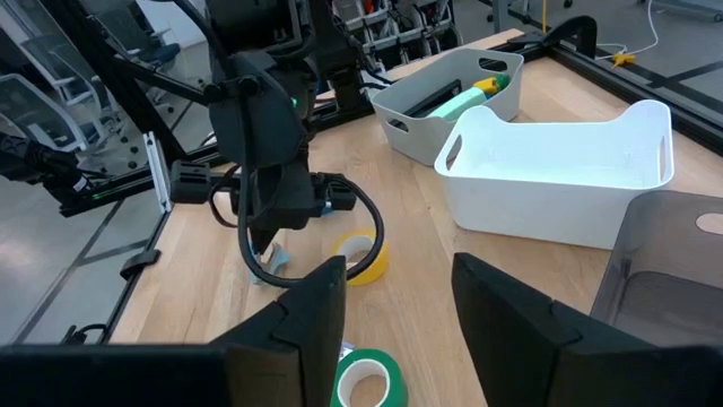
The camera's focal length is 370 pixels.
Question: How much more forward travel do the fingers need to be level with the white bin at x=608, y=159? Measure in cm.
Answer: 29.2 centimetres

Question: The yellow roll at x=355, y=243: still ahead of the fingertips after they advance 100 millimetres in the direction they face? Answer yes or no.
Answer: yes

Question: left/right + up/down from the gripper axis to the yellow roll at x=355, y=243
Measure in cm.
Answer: left 2.1 centimetres, down 13.4 centimetres

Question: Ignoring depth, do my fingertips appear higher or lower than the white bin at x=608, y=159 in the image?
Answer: lower

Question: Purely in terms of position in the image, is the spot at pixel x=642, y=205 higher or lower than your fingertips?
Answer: higher

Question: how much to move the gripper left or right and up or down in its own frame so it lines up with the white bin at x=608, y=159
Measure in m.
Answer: right 0.254 metres, down 0.037 metres

